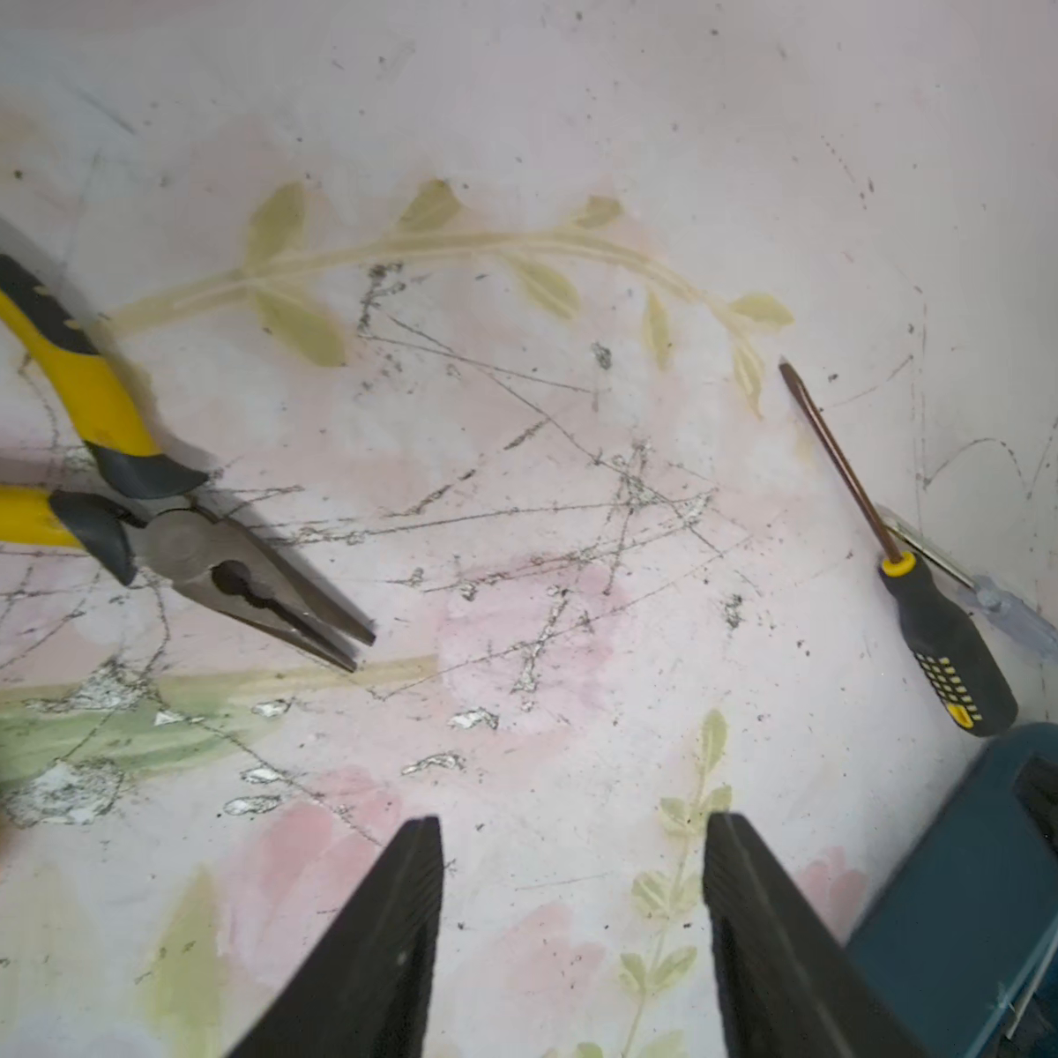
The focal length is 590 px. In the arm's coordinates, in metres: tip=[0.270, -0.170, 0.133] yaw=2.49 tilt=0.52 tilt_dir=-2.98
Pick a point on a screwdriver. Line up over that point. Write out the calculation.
Screwdriver: at (940, 633)
Spot straight below the gripper: (449, 642)
Error right in the image ≈ 0.208 m
Error up in the image ≈ -0.014 m
Image right, in the arm's axes = (cos(yaw), sin(yaw)) = (cos(2.49), sin(2.49)) = (-0.795, 0.606)
Image up, in the arm's axes = (-sin(yaw), cos(yaw)) = (-0.606, -0.795)
Move = error right · image right + error up · image up = 0.208 · (-0.795, 0.606) + (-0.014) · (-0.606, -0.795) = (-0.157, 0.137) m
New position = tip + move = (0.270, -0.170) + (-0.157, 0.137) = (0.113, -0.033) m
Distance to move = √((-0.157)² + 0.137²) = 0.208 m
Lined up before the move (within 0.02 m)? 0.208 ≥ 0.02, so no
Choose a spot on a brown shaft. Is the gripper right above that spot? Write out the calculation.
Brown shaft: at (793, 380)
Spot straight below the gripper: (449, 642)
Error right in the image ≈ 0.139 m
Error up in the image ≈ 0.088 m
Image right, in the arm's axes = (cos(yaw), sin(yaw)) = (cos(2.49), sin(2.49)) = (-0.795, 0.606)
Image up, in the arm's axes = (-sin(yaw), cos(yaw)) = (-0.606, -0.795)
Move = error right · image right + error up · image up = 0.139 · (-0.795, 0.606) + 0.088 · (-0.606, -0.795) = (-0.164, 0.014) m
New position = tip + move = (0.270, -0.170) + (-0.164, 0.014) = (0.106, -0.156) m
Distance to move = √((-0.164)² + 0.014²) = 0.165 m
Lined up (within 0.02 m)? 0.165 ≥ 0.02, so no
